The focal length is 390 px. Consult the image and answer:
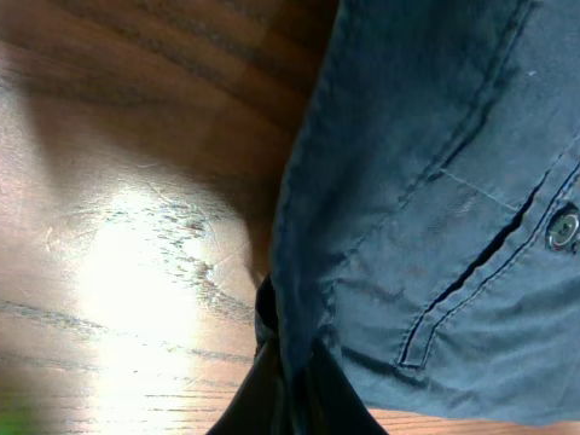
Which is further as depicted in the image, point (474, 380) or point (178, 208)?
point (474, 380)

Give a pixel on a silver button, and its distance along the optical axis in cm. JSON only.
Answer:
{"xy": [561, 226], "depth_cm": 14.9}

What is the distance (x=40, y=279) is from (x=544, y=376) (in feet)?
0.81

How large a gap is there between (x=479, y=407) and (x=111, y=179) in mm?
216

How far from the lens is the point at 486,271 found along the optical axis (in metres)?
0.15

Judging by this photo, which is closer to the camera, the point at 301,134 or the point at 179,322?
the point at 301,134

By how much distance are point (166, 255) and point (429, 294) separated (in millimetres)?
94

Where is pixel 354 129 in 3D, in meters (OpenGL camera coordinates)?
(0.017, 0.023, -0.104)

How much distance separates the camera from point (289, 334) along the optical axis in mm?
92

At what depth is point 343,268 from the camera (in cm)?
12.3

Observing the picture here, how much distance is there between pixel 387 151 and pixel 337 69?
0.03m

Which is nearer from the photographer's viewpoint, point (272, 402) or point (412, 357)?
point (272, 402)

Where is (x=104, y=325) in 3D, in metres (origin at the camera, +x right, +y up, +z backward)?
(-0.053, -0.031, -0.113)

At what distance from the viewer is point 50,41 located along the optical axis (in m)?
0.07

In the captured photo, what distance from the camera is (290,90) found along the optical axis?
9.3 cm

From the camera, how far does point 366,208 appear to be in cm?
11.6

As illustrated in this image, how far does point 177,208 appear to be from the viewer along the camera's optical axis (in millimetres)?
100

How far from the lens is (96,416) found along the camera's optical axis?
0.13 meters
